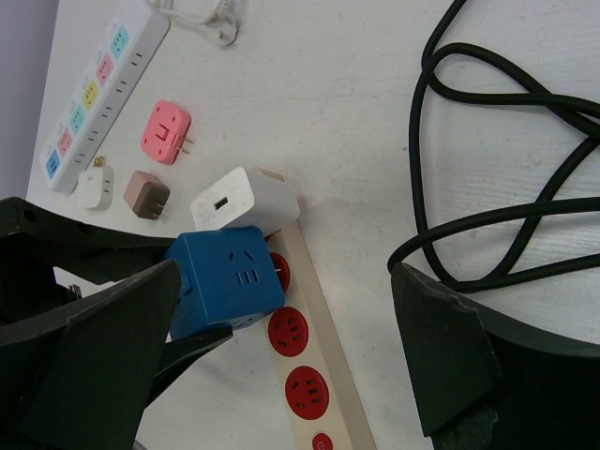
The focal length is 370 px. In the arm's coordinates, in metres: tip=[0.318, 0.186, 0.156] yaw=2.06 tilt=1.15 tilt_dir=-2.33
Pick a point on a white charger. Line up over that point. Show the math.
White charger: pixel (245, 199)
Going straight down, the gripper lands at: (402, 281)
Error right in the image ≈ -0.069 m
Error up in the image ≈ 0.050 m
Image right, in the arm's axes = (cos(yaw), sin(yaw)) = (cos(2.06), sin(2.06)) = (-0.470, 0.883)
Image up, in the arm's axes = (-sin(yaw), cos(yaw)) = (-0.883, -0.470)
Move = error right · image right + error up · image up = -0.069 · (-0.470, 0.883) + 0.050 · (-0.883, -0.470) = (-0.012, -0.084) m
Goal = tip + move = (0.318, 0.186) + (-0.012, -0.084) = (0.306, 0.102) m
Distance to move = √((-0.012)² + (-0.084)²) = 0.085 m
Lined up already (within 0.02 m)? 0.085 ≥ 0.02, so no
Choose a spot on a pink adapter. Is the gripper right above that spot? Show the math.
Pink adapter: pixel (163, 138)
Going straight down, the gripper lands at: (402, 281)
Error right in the image ≈ -0.259 m
Error up in the image ≈ 0.161 m
Image right, in the arm's axes = (cos(yaw), sin(yaw)) = (cos(2.06), sin(2.06)) = (-0.470, 0.883)
Image up, in the arm's axes = (-sin(yaw), cos(yaw)) = (-0.883, -0.470)
Move = error right · image right + error up · image up = -0.259 · (-0.470, 0.883) + 0.161 · (-0.883, -0.470) = (-0.020, -0.304) m
Goal = tip + move = (0.318, 0.186) + (-0.020, -0.304) = (0.298, -0.118) m
Distance to move = √((-0.020)² + (-0.304)²) = 0.305 m
Lined up (within 0.02 m)? 0.305 ≥ 0.02, so no
